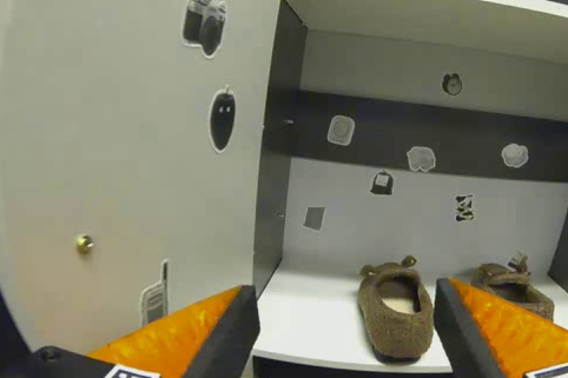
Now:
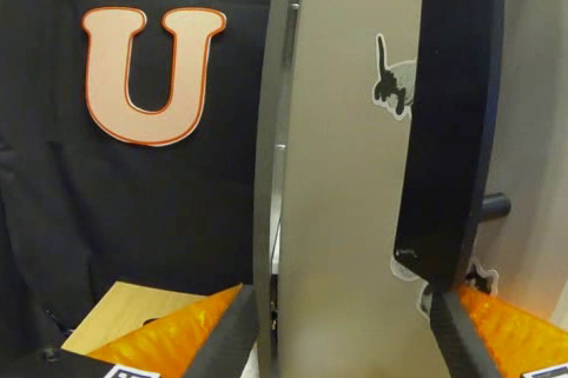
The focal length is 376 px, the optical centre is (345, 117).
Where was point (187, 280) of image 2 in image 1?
hidden
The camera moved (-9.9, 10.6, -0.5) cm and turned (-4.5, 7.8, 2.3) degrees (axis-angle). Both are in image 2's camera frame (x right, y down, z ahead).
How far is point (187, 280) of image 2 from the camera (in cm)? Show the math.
Same point in image 1: hidden, so can't triangulate
Estimated depth ≈ 75.7 cm
